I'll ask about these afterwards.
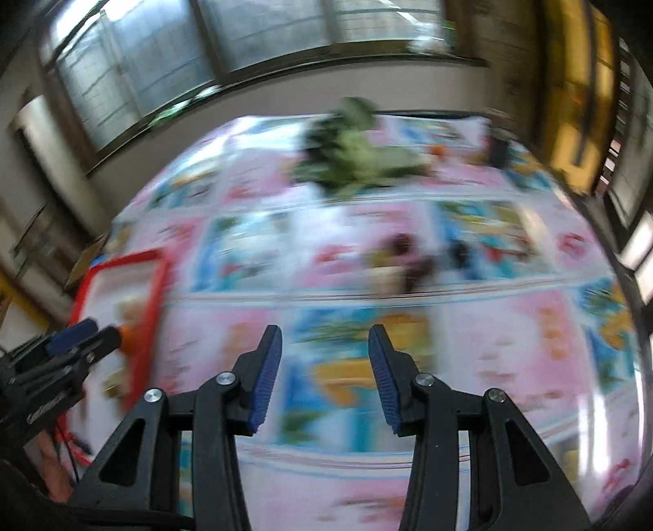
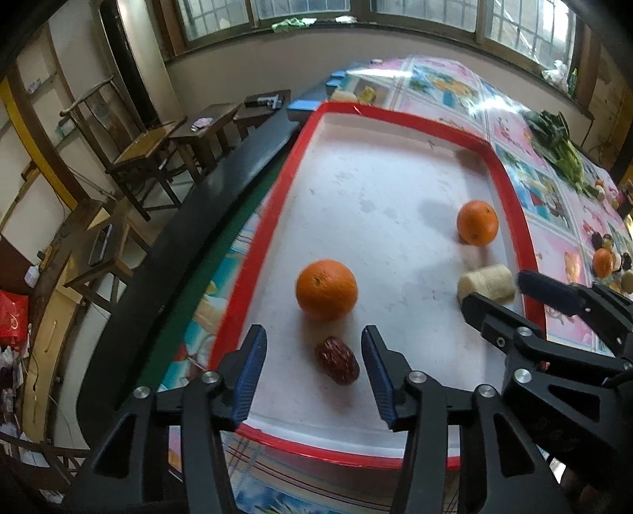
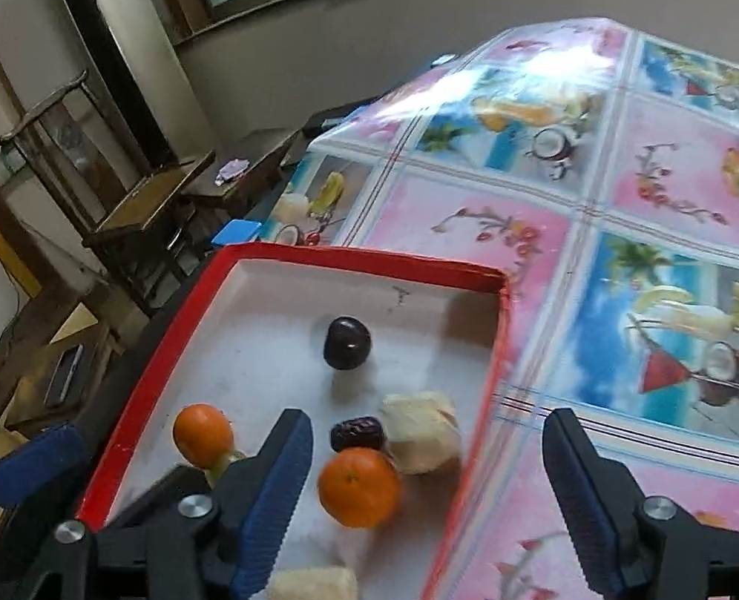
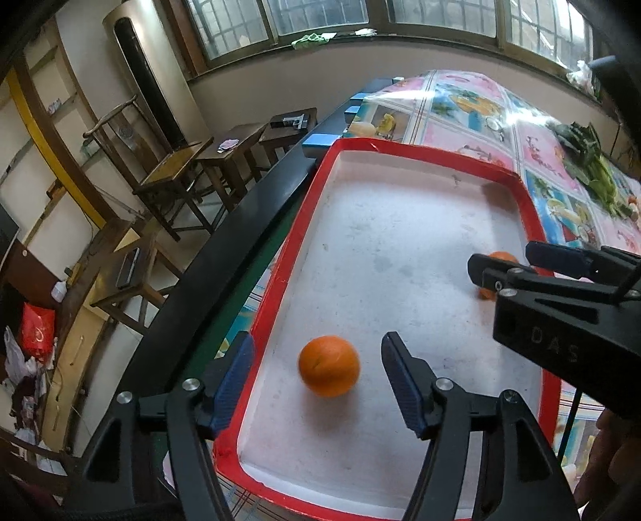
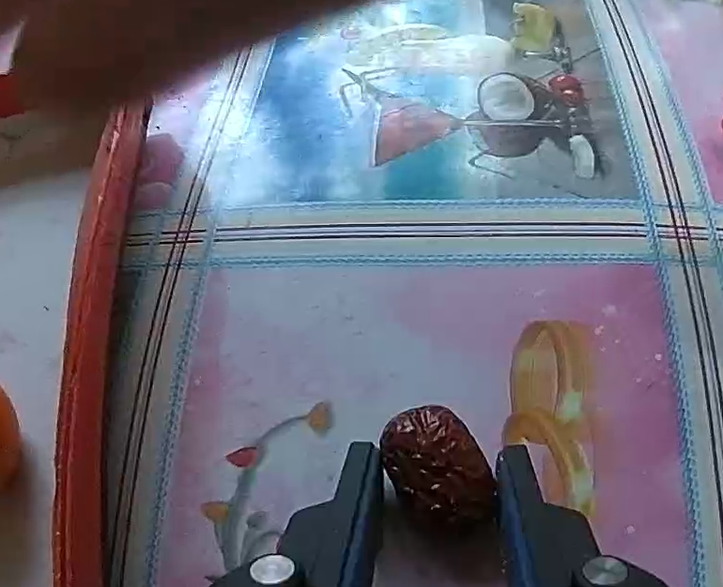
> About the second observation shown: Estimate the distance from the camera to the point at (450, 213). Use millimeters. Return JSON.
{"value_mm": 174}
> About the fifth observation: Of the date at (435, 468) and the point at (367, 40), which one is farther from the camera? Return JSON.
{"value": "point at (367, 40)"}
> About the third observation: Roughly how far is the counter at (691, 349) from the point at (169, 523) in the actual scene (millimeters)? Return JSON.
{"value_mm": 232}
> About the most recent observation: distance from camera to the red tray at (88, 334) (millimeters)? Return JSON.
{"value_mm": 118}
